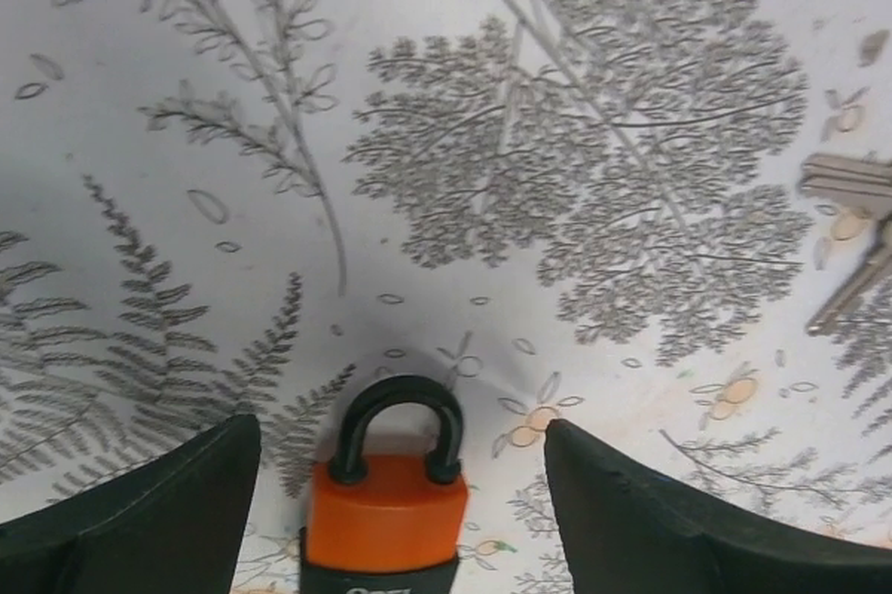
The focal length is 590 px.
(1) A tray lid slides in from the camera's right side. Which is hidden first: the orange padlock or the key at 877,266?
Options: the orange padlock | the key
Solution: the key
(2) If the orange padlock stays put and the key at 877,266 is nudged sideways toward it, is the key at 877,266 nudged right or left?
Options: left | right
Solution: left
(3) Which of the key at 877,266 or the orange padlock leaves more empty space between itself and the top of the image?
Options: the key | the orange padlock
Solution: the orange padlock
